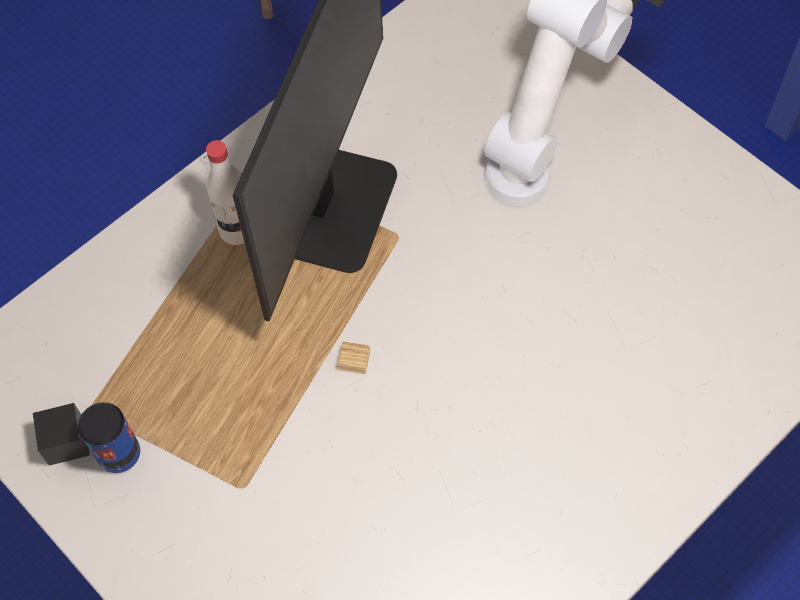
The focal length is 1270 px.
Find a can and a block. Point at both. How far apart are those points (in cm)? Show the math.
Can: at (109, 437), depth ~ 179.0 cm
Block: at (354, 357), depth ~ 194.6 cm
Gap across the image ~ 35.6 cm
Depth gap = 194.6 - 179.0 = 15.6 cm
Distance = sqrt(gap across the image**2 + depth gap**2) = sqrt(35.6**2 + 15.6**2) = 38.9 cm
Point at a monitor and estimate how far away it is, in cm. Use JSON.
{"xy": [309, 153], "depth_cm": 185.1}
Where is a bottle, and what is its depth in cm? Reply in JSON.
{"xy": [223, 192], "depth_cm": 194.2}
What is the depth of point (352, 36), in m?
1.92
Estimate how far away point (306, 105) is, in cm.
176.9
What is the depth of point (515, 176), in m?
2.06
